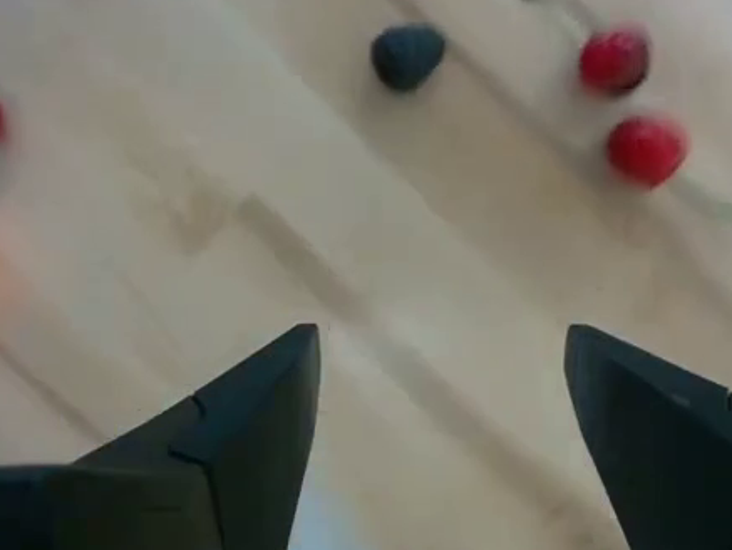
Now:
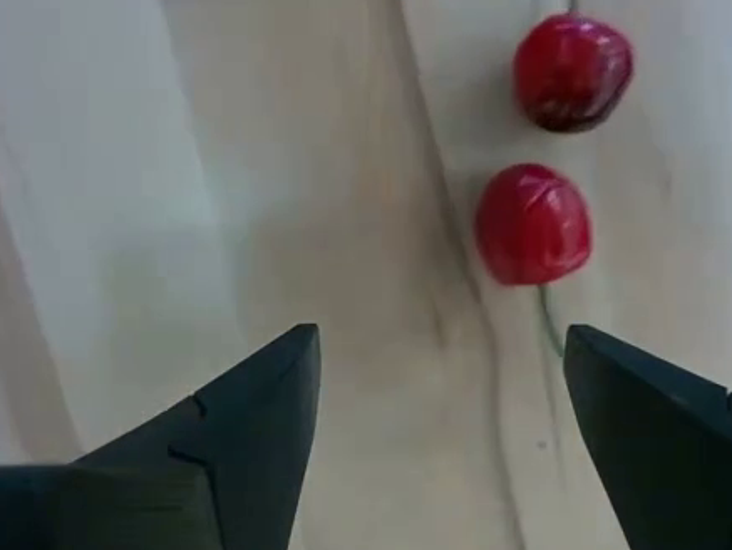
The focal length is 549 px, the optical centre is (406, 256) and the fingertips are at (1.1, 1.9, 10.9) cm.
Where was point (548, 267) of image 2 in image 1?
[667, 167]
